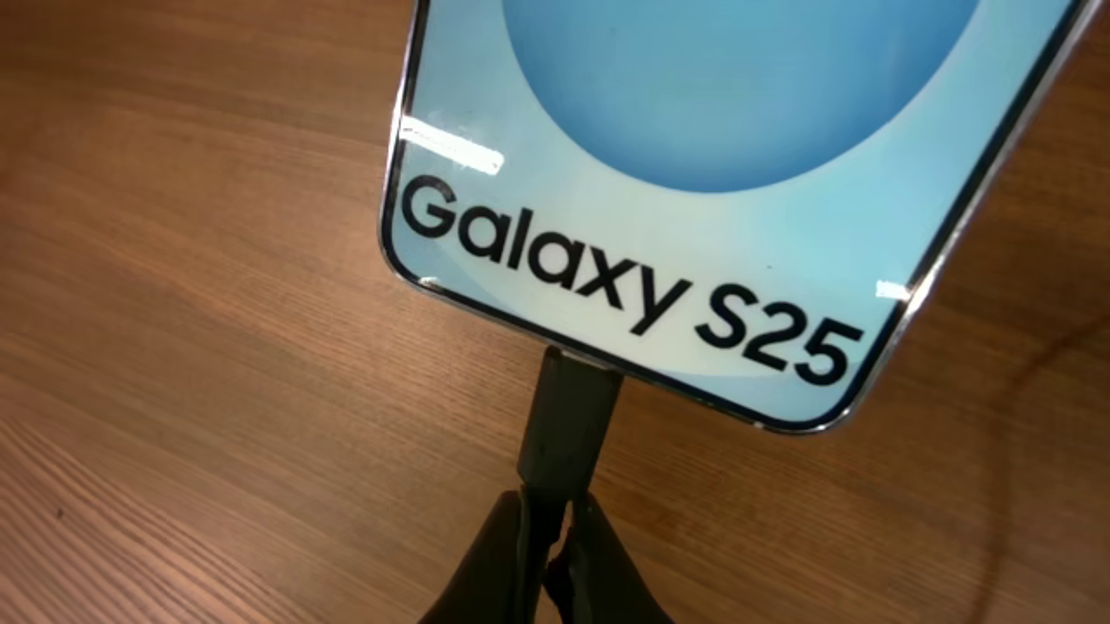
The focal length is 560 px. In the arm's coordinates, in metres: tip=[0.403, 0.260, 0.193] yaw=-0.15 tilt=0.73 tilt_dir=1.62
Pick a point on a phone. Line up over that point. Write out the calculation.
Phone: at (691, 172)
Where the gripper would land: (621, 487)
Gap right in the image ≈ 0.024 m
Gap up in the image ≈ 0.042 m
Image right, in the arm's axes = (cos(yaw), sin(yaw)) = (cos(-0.15), sin(-0.15)) = (0.989, -0.149)
Image up, in the arm's axes = (-sin(yaw), cos(yaw)) = (0.149, 0.989)
Move = gap right × image right + gap up × image up = 0.024 × (0.989, -0.149) + 0.042 × (0.149, 0.989) = (0.030, 0.038) m
Goal = tip + move = (0.403, 0.260) + (0.030, 0.038) = (0.433, 0.298) m
Length of the move = √(0.030² + 0.038²) = 0.048 m
Lined up before the move (within 0.02 m)? 0.048 ≥ 0.02, so no
